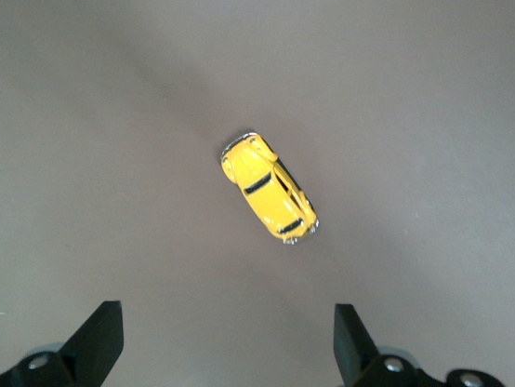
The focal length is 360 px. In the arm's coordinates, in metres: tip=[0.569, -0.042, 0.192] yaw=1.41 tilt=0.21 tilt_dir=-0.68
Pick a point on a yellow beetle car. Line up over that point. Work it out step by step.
Yellow beetle car: pixel (270, 189)
Spot straight below the gripper: (259, 195)
Error right in the image ≈ 0.010 m
Error up in the image ≈ 0.006 m
Image right, in the arm's axes = (cos(yaw), sin(yaw)) = (cos(1.41), sin(1.41)) = (0.160, 0.987)
Image up, in the arm's axes = (-sin(yaw), cos(yaw)) = (-0.987, 0.160)
Move = error right * image right + error up * image up = 0.010 * (0.160, 0.987) + 0.006 * (-0.987, 0.160) = (-0.004, 0.011) m
New position = tip + move = (0.569, -0.042) + (-0.004, 0.011) = (0.565, -0.031) m
Length of the move = sqrt((-0.004)^2 + 0.011^2) = 0.012 m
Lined up before the move (within 0.02 m)? 0.012 < 0.02, so yes
